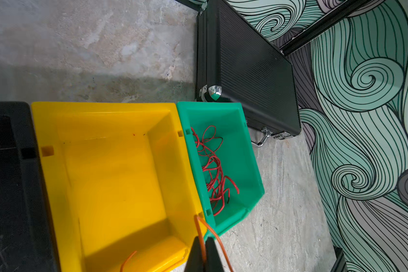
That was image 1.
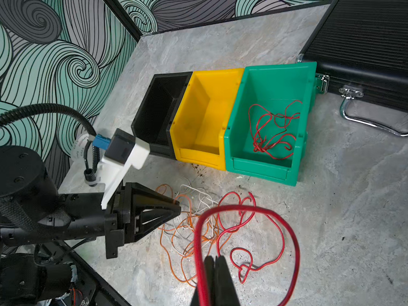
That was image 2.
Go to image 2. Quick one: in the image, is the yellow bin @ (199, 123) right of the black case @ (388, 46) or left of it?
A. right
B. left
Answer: B. left
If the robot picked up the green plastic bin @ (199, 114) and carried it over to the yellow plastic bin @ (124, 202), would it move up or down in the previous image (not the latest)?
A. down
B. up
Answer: A. down
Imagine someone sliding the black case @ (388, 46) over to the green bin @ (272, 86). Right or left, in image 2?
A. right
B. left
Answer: B. left
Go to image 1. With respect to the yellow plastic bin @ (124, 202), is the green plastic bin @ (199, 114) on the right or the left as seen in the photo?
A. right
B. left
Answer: A. right
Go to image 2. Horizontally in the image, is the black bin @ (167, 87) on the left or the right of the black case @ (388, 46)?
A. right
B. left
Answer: B. left
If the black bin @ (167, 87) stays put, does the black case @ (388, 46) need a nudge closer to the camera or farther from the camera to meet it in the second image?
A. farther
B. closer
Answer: A. farther
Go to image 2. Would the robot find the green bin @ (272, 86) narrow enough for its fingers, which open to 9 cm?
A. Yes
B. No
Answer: B. No
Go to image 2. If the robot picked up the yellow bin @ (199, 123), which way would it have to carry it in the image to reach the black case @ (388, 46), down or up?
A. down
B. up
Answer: B. up
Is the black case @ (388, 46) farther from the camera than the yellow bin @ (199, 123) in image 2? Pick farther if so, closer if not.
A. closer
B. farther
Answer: A. closer
